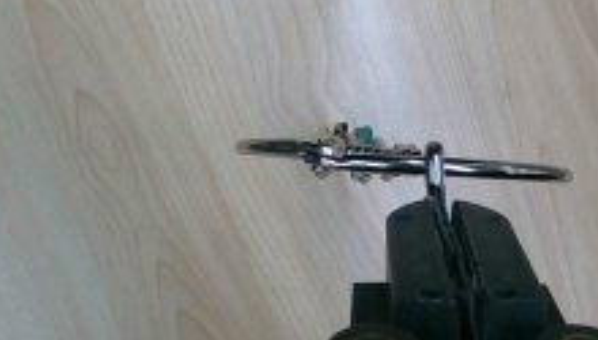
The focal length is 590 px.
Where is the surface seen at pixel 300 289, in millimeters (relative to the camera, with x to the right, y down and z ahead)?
(2, 66, 326)

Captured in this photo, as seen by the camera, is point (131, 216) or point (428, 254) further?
point (131, 216)

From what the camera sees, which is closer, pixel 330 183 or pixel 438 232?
pixel 438 232

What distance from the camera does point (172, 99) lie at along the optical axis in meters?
0.32

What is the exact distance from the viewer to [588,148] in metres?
0.33

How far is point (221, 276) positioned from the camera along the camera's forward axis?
1.065ft

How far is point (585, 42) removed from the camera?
12.97 inches

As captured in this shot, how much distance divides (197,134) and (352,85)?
0.283 feet

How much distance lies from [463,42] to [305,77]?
0.09 m

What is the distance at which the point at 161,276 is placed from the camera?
0.32m

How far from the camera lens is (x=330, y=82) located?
12.83 inches

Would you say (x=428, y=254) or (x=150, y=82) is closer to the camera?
(x=428, y=254)

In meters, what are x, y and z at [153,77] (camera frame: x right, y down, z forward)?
(-0.073, -0.047, 0.324)

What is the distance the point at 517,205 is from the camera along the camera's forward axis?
32.8cm

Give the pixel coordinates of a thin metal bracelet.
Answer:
(400,159)

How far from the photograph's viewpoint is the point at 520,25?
32.8 centimetres

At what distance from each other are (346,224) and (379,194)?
2.5cm

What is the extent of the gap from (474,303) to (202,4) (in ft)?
0.91
